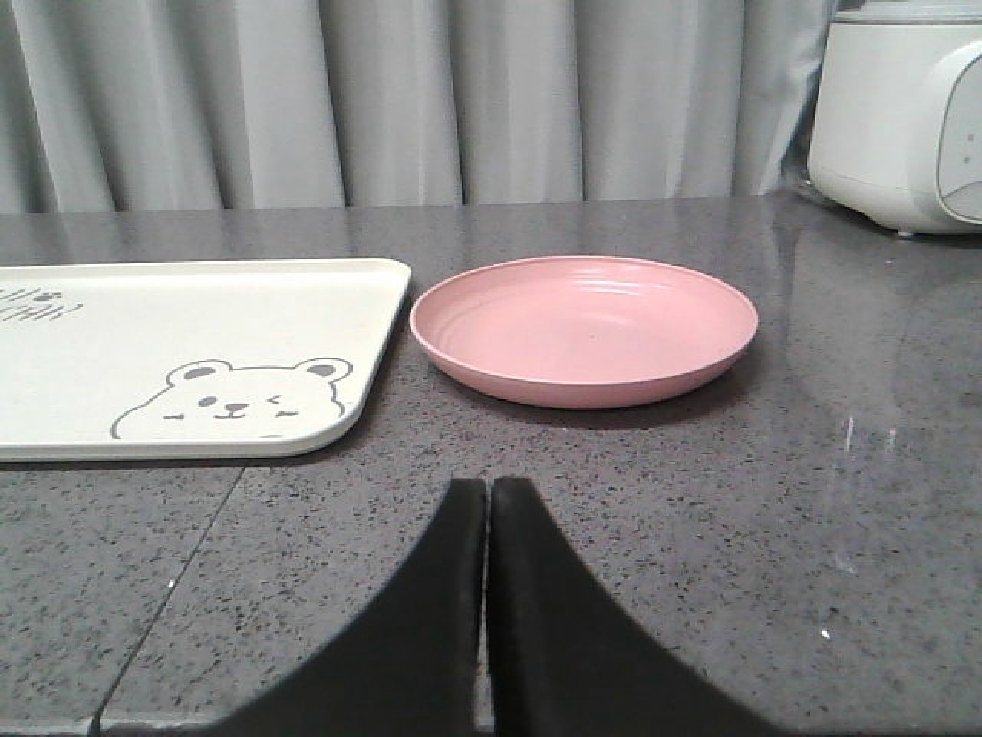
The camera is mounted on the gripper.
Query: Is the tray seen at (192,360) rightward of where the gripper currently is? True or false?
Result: False.
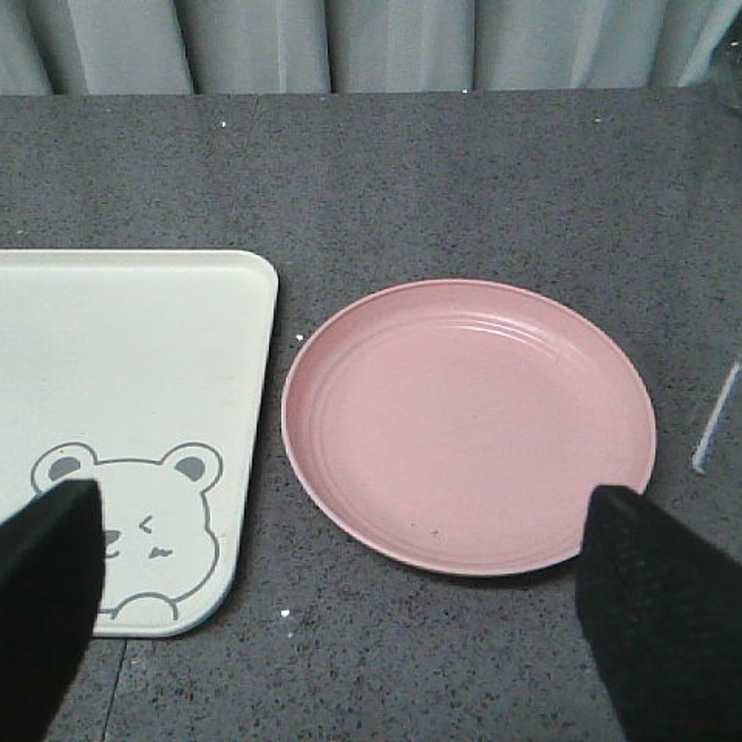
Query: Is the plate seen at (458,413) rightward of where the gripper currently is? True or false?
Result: True.
